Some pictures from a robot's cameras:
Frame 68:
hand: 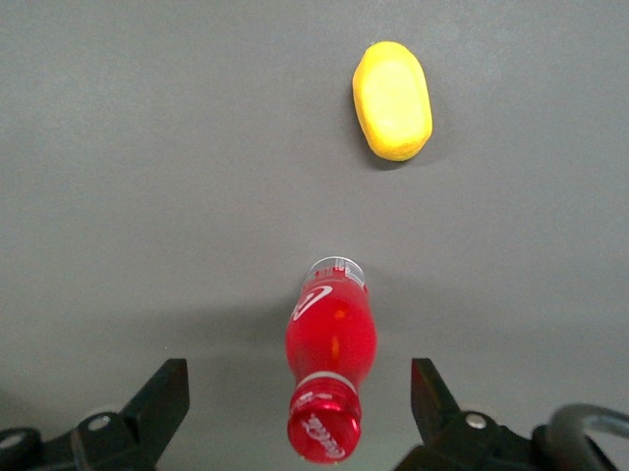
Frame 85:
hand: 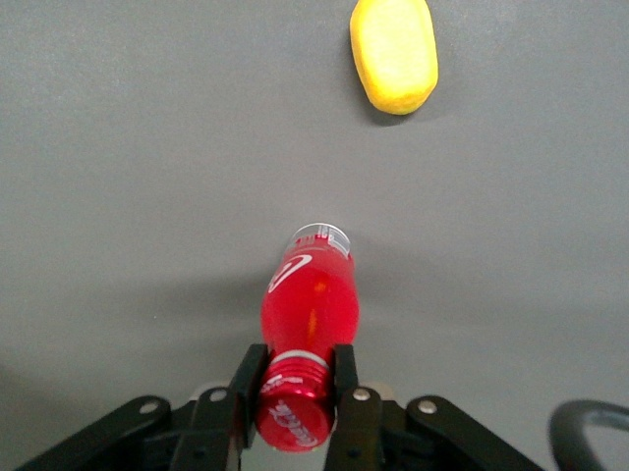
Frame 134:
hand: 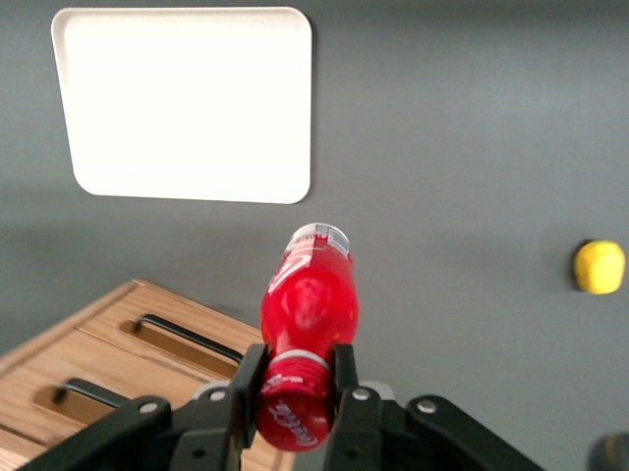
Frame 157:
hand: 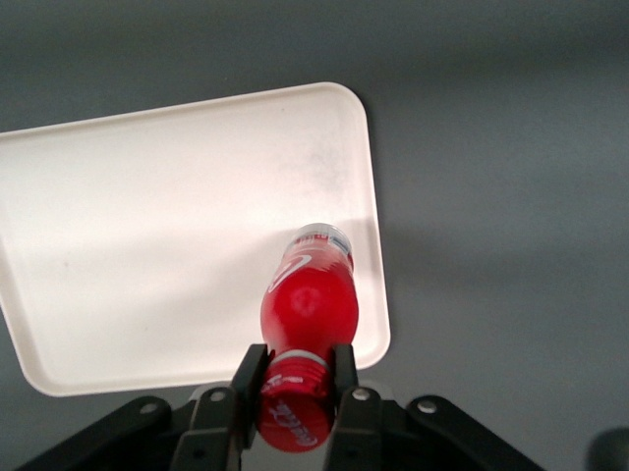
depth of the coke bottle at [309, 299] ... 169 mm
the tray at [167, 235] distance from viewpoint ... 359 mm
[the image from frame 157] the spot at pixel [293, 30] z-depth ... 319 mm
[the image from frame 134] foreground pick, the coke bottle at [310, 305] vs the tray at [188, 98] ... the coke bottle
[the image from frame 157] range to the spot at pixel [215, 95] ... 331 mm
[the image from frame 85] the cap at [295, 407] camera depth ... 118 mm
